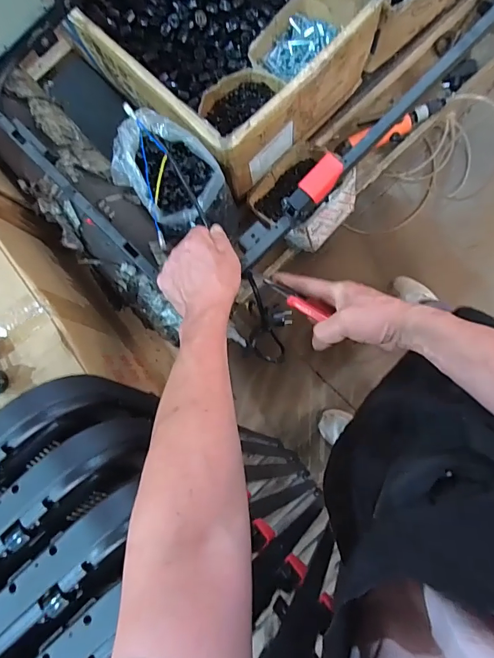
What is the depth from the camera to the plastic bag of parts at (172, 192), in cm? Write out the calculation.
Edge pixels: (125, 119), (235, 241)
True span across the view ~ 25.9 cm
Span in pixels = sqrt((235 - 125)**2 + (241 - 119)**2) = 164 px
Focal length ~ 410 px
Depth = focal length * true span / span in pixels = 410 * 25.9 / 164 = 64.8 cm
